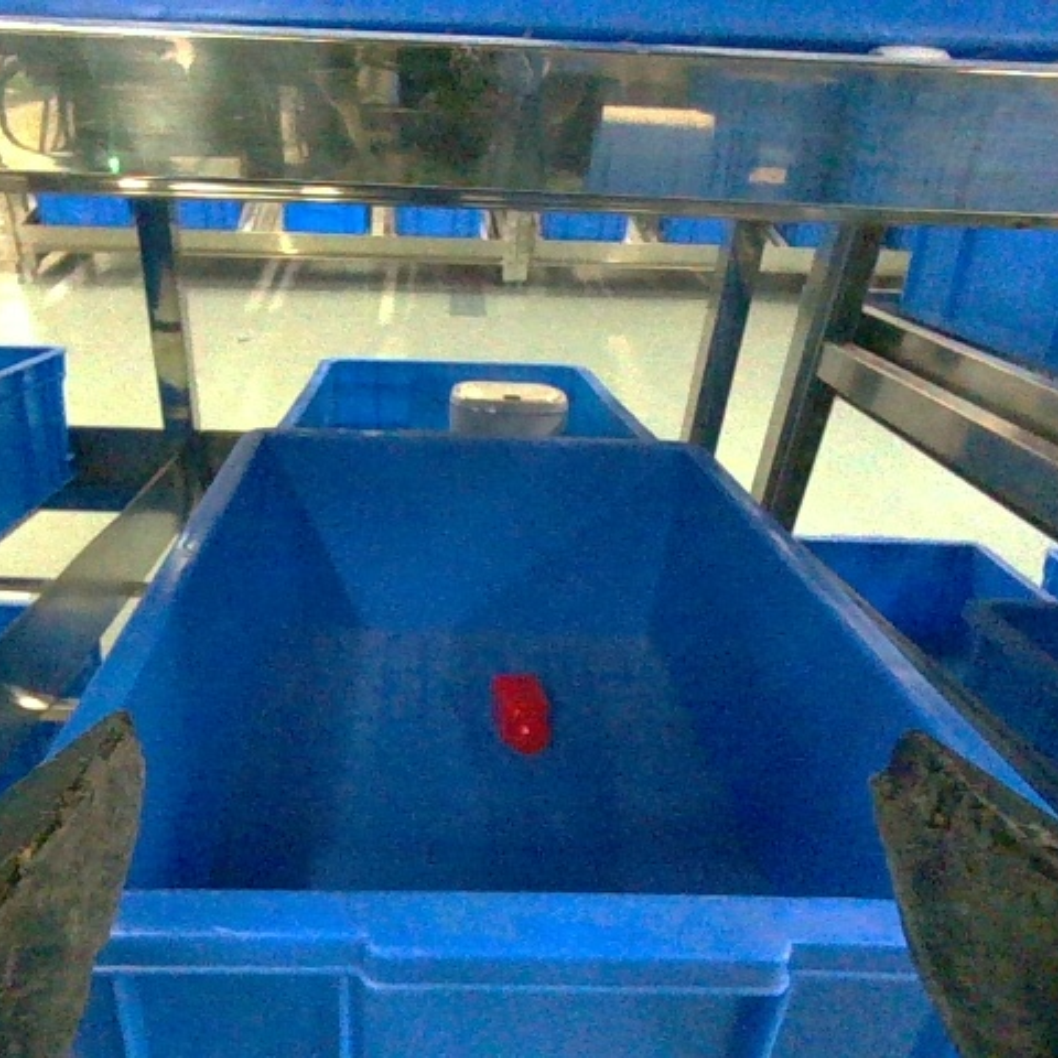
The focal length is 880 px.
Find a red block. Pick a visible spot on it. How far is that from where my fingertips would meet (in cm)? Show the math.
Where the fingertips would meet: pixel (508, 745), depth ≈ 10.1 cm
Red block: pixel (525, 710), depth ≈ 59.3 cm
Ahead = object depth - fingertip depth = 59.3 - 10.1 = 49.2 cm
Right of the fingertips ≈ 5.5 cm
Down from the fingertips ≈ 8.8 cm
Distance = sqrt(ahead^2 + right^2 + down^2) = sqrt(49.2^2 + 5.5^2 + 8.8^2) = 50.3 cm
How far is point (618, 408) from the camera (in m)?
0.897
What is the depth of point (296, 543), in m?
0.700
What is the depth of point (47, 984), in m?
0.078
